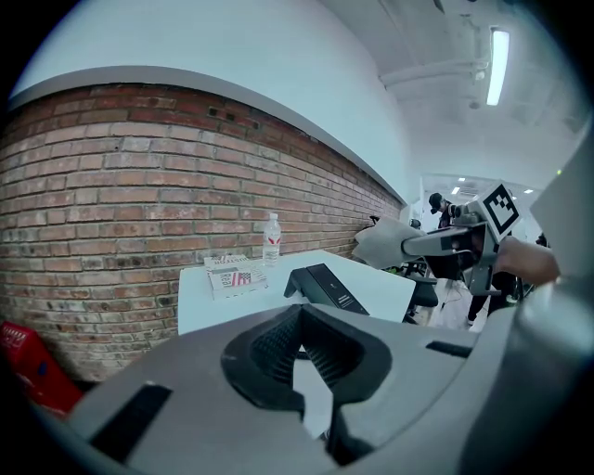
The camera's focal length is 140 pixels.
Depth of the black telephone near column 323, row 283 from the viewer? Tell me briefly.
About 0.340 meters from the camera.
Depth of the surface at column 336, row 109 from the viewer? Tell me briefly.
About 0.623 meters from the camera.
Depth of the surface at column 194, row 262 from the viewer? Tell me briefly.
About 0.480 meters from the camera.
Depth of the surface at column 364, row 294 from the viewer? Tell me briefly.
About 0.437 meters from the camera.
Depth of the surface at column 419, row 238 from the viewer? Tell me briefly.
About 0.176 meters from the camera.
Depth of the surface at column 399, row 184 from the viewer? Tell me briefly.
About 1.614 meters from the camera.
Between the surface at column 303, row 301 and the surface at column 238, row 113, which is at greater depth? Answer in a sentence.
The surface at column 238, row 113 is farther.
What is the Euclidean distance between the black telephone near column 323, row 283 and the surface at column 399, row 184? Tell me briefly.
About 2.021 meters.
